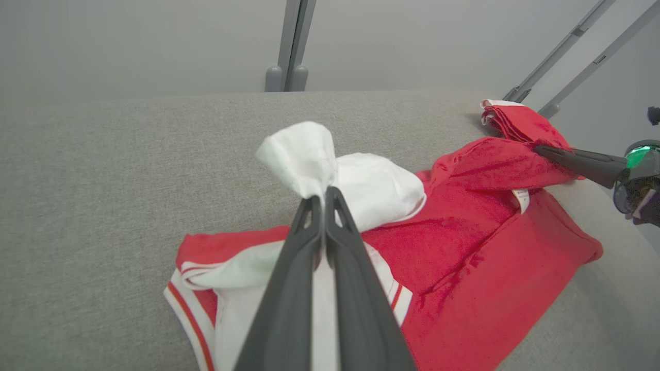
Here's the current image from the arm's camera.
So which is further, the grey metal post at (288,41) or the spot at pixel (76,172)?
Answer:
Probably the grey metal post at (288,41).
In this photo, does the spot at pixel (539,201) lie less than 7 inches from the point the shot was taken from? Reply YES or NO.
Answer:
NO.
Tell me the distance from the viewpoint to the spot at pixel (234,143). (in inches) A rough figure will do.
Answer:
Maybe 11 inches.
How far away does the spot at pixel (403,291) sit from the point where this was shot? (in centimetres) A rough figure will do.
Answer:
Approximately 20 centimetres.
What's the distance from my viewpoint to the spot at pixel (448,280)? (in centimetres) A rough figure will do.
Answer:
I'd estimate 22 centimetres.
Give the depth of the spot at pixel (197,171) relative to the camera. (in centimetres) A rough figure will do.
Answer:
Somewhere near 23 centimetres.
